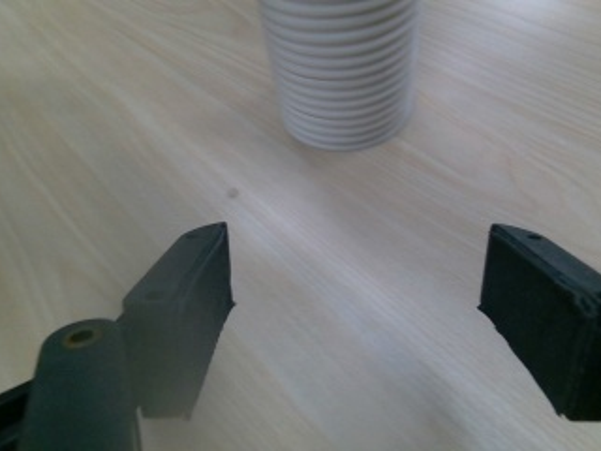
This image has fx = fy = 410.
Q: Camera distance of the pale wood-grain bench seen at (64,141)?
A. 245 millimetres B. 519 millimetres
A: A
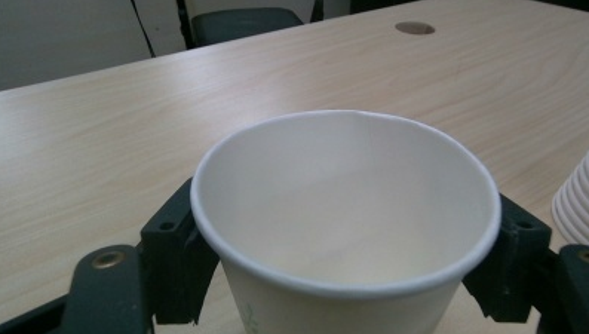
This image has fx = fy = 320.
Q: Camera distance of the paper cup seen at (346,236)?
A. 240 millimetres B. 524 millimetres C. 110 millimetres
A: C
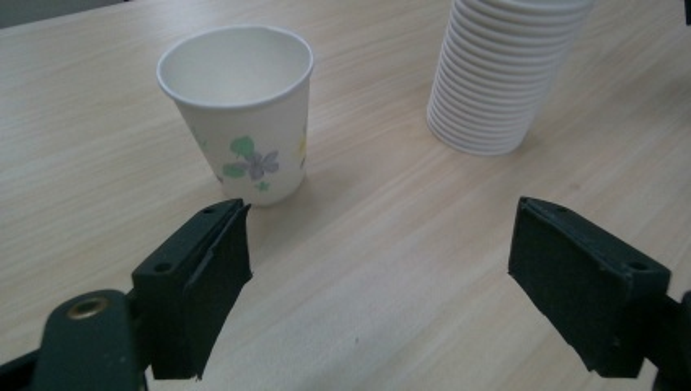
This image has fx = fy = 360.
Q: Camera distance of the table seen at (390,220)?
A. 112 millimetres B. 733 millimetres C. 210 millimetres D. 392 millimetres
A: C
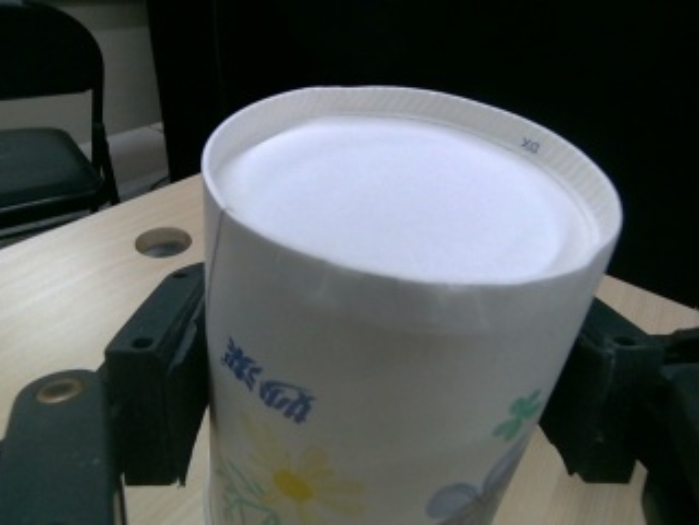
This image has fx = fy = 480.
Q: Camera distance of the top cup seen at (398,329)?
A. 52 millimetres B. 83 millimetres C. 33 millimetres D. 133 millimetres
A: A
